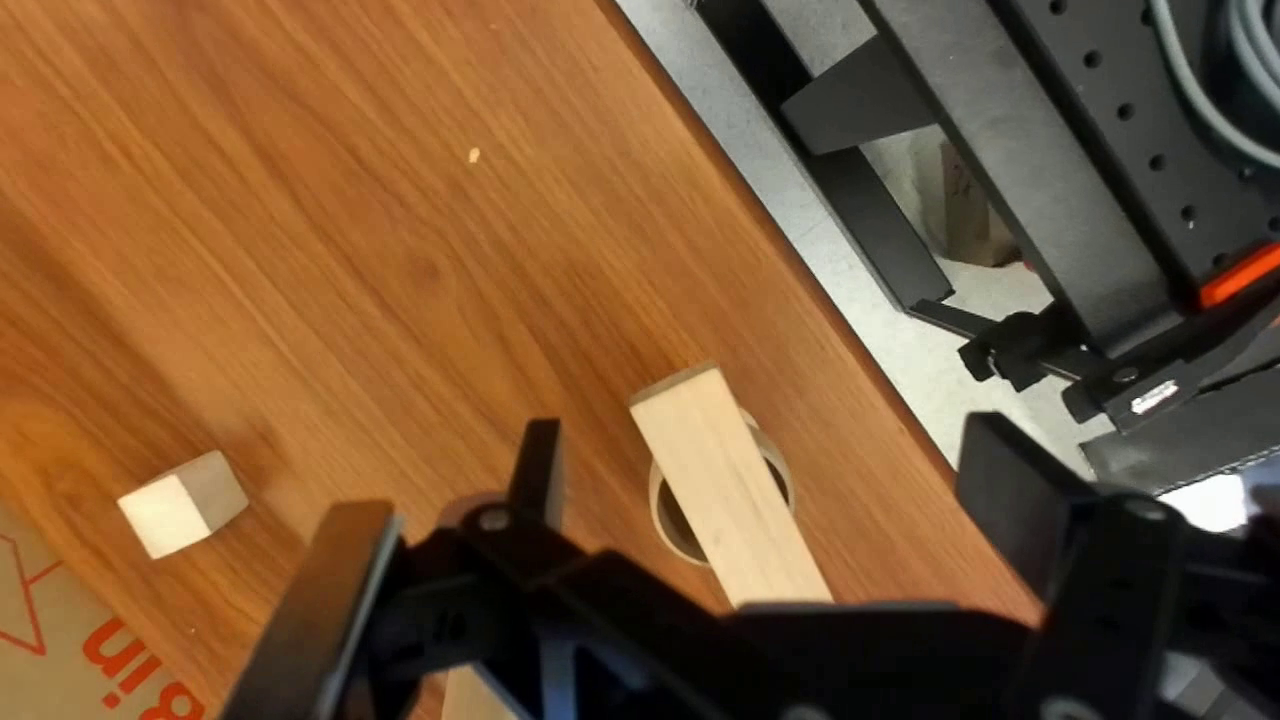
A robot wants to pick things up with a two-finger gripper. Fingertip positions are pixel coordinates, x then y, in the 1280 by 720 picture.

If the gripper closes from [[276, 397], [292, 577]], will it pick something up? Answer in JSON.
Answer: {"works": false, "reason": "slips"}

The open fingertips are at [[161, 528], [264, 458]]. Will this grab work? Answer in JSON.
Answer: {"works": true}

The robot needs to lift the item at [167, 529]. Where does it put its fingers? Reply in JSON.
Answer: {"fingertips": [[202, 396], [226, 576]]}

